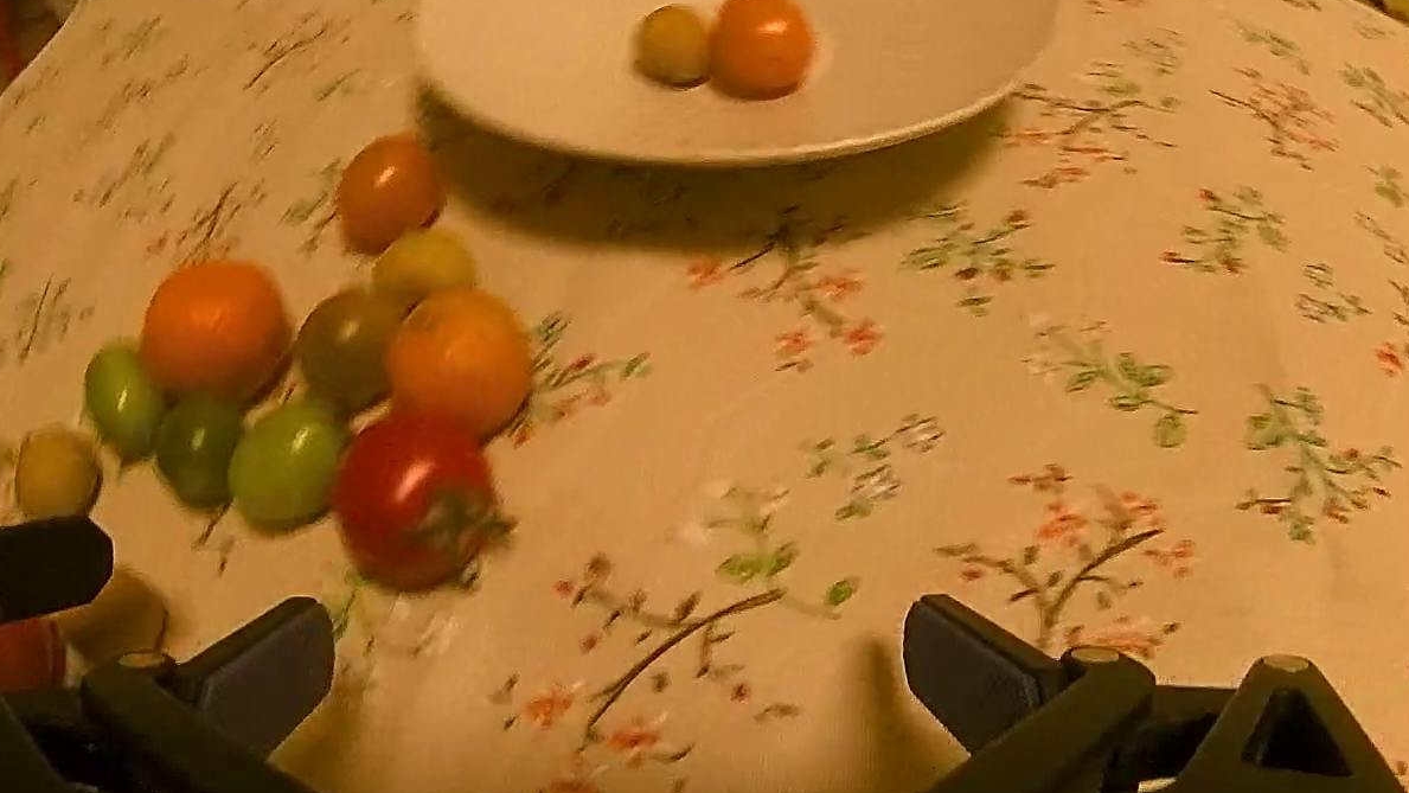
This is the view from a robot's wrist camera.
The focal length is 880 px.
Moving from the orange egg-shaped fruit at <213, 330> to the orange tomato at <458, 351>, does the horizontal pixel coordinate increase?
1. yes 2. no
1
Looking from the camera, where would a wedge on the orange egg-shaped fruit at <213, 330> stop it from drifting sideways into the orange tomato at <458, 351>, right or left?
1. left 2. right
2
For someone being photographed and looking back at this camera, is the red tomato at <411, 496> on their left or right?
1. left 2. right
2
